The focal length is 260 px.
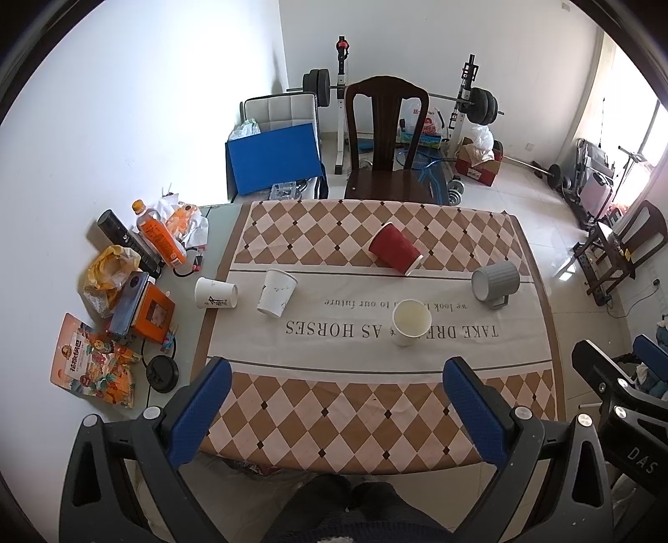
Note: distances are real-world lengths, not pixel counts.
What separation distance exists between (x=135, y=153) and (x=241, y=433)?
2.494ft

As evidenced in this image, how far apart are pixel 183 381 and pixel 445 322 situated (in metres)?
0.607

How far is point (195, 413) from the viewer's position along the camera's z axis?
0.250ft

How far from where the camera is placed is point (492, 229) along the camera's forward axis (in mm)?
671

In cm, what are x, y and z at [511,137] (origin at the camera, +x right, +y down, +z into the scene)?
(185.5, -153.4, 189.4)

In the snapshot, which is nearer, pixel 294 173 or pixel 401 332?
pixel 401 332

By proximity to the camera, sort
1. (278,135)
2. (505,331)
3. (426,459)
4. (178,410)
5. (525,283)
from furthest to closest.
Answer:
(278,135)
(525,283)
(505,331)
(426,459)
(178,410)

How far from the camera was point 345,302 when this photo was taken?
22.39 inches

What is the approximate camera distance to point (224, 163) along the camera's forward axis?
1067 millimetres

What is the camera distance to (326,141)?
2.267 meters

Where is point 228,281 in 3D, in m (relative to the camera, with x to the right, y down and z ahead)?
(-0.267, -0.004, 0.606)

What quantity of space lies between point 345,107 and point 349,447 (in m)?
1.338

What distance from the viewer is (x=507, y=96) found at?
4.957 feet

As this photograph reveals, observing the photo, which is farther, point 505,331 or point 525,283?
point 525,283

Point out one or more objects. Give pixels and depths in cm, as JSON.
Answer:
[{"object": "checked tablecloth", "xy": [376, 401], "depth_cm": 45.7}]

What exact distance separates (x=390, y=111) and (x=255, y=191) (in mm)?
793

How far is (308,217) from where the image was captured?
0.703 metres

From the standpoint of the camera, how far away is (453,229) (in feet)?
2.202
